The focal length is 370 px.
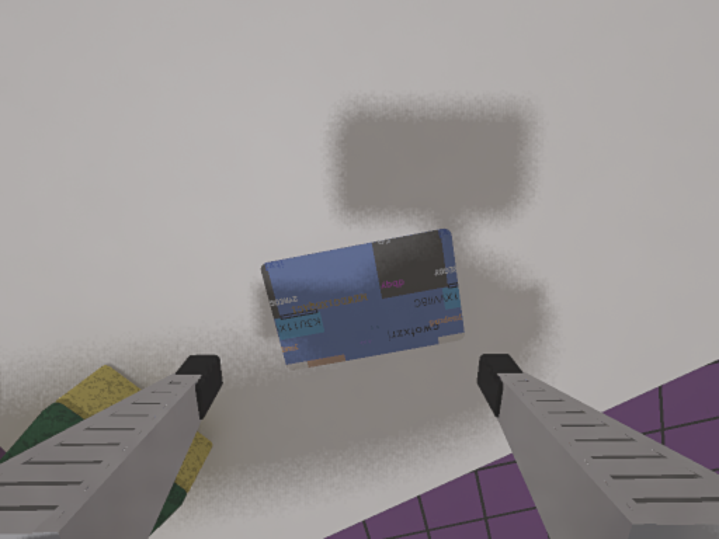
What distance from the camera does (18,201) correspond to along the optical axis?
15.6 cm

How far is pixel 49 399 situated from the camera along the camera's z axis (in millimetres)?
179

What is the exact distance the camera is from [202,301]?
0.552ft

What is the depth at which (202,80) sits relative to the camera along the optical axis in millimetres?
146

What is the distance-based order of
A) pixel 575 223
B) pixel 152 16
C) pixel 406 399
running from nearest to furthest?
pixel 152 16, pixel 575 223, pixel 406 399

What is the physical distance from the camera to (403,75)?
0.480 feet

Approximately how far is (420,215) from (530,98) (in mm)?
63

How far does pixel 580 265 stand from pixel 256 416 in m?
0.17

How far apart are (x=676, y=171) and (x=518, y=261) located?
0.244ft

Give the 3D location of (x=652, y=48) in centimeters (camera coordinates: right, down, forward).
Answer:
(11.5, -8.7, 14.5)

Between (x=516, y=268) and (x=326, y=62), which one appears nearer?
(x=326, y=62)

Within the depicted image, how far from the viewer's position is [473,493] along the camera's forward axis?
19.7cm

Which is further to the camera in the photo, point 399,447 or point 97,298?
point 399,447

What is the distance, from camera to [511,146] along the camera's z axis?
153mm

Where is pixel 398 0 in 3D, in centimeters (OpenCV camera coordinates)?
(1.5, -10.2, 14.0)

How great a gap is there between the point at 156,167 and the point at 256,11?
73mm

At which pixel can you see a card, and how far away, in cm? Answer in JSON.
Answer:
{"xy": [365, 299], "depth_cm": 16.8}

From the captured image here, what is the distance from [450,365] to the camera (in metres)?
0.18
